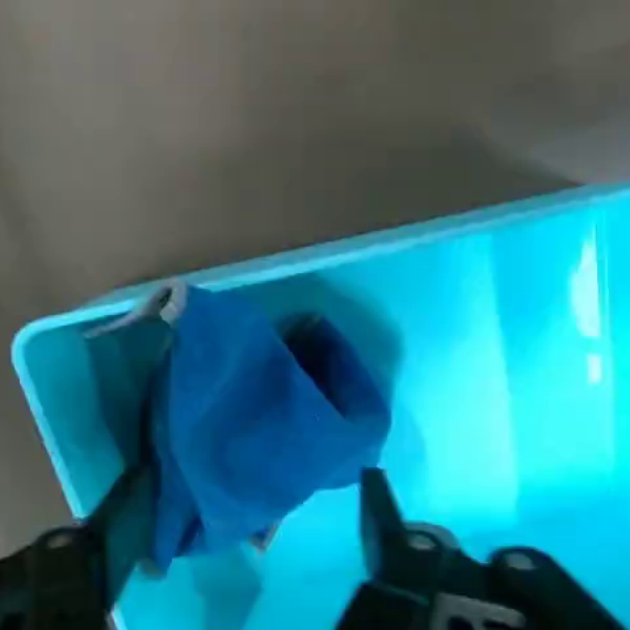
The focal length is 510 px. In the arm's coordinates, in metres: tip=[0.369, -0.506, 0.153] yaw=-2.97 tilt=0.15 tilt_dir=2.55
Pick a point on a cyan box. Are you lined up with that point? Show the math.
Cyan box: at (597, 435)
Where the gripper would land: (252, 428)
Error right in the picture ≈ 0.232 m
Error up in the picture ≈ -0.067 m
Picture right, in the arm's axes = (cos(yaw), sin(yaw)) = (cos(-2.97), sin(-2.97)) = (-0.985, -0.171)
Picture up, in the arm's axes = (-sin(yaw), cos(yaw)) = (0.171, -0.985)
Move = error right · picture right + error up · picture up = 0.232 · (-0.985, -0.171) + (-0.067) · (0.171, -0.985) = (-0.240, 0.026) m
New position = tip + move = (0.369, -0.506) + (-0.240, 0.026) = (0.129, -0.480) m
Length of the move = √((-0.240)² + 0.026²) = 0.241 m
Lined up (within 0.02 m)? 0.241 ≥ 0.02, so no
